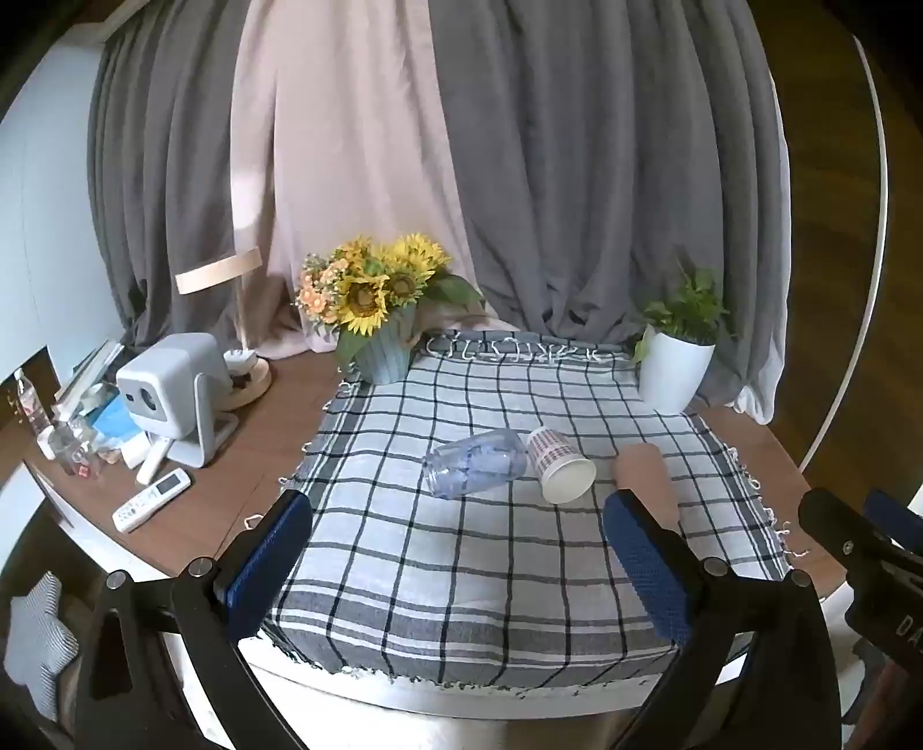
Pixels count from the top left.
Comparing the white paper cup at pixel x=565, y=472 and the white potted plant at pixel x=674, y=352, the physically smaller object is the white paper cup.
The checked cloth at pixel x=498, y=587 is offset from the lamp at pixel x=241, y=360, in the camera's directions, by 47.9 centimetres to the right, 26.2 centimetres down and 30.2 centimetres back.
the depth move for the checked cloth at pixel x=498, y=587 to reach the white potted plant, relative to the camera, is farther
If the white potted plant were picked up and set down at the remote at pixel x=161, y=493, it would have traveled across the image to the left.
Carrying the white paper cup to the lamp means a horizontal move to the left in the frame.
